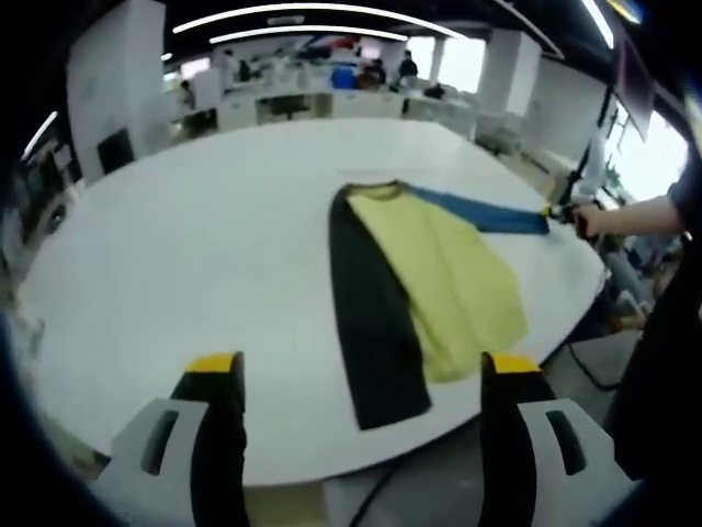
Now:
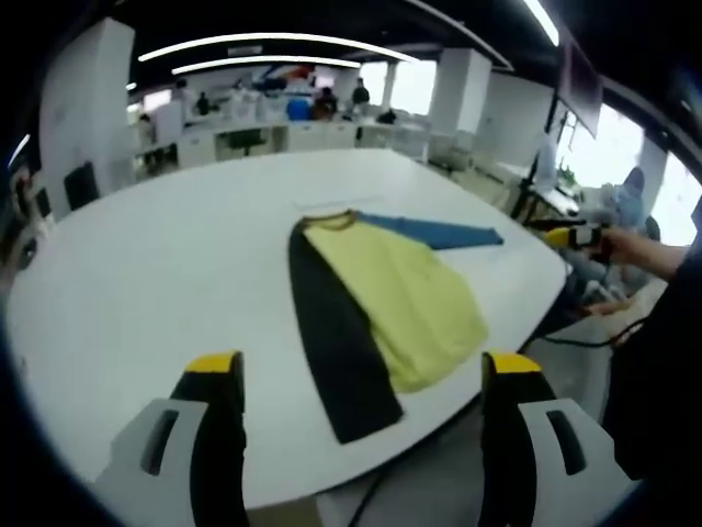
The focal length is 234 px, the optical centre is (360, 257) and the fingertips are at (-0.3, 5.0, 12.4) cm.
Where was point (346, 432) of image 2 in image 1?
[368, 417]
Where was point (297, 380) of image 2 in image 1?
[325, 356]
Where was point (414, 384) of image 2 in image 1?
[447, 375]
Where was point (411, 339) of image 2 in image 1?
[450, 325]
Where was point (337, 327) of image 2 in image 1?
[374, 304]
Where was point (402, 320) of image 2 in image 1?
[442, 303]
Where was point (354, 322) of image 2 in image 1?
[393, 300]
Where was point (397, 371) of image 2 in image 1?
[432, 358]
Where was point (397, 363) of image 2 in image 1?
[433, 350]
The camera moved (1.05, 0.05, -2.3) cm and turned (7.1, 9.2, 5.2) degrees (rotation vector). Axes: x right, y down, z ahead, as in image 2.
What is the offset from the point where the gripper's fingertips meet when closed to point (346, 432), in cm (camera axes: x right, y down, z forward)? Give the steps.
In image 1: (368, 417)
Lens distortion: too large to triangulate
Estimated depth ≈ 21.5 cm
Right of the camera ≈ -1.7 cm
Down from the camera ≈ 20.2 cm
Offset = (right, down, depth) - fingertips = (-1.7, 20.2, 21.5) - (-0.3, 5.0, 12.4) = (-1.4, 15.2, 9.1) cm
Would closing now pinch that exact spot? no
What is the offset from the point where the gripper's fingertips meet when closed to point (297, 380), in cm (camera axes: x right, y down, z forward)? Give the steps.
In image 1: (325, 356)
Lens distortion: too large to triangulate
Estimated depth ≈ 26.0 cm
Right of the camera ≈ -8.0 cm
Down from the camera ≈ 15.6 cm
Offset = (right, down, depth) - fingertips = (-8.0, 15.6, 26.0) - (-0.3, 5.0, 12.4) = (-7.7, 10.6, 13.6) cm
Would closing now pinch that exact spot? no
